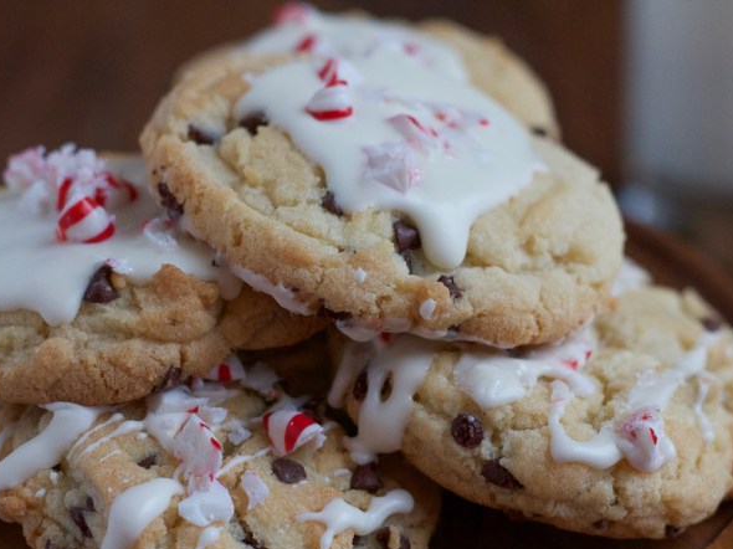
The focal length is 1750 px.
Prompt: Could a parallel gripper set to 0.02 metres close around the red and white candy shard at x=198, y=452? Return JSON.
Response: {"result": true}

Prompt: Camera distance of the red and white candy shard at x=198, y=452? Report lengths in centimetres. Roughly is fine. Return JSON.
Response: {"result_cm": 27}

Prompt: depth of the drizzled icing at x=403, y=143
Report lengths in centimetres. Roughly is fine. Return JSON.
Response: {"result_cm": 29}

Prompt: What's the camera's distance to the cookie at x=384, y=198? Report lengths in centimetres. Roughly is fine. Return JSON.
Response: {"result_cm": 28}

